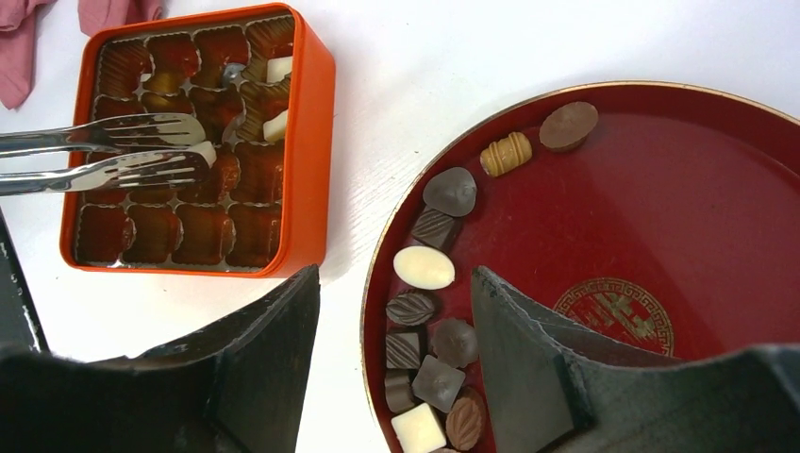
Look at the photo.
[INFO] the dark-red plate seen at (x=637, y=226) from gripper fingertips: 18.0 cm.
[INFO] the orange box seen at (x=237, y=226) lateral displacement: Left by 10.8 cm.
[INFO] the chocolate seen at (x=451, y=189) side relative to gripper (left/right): Right.
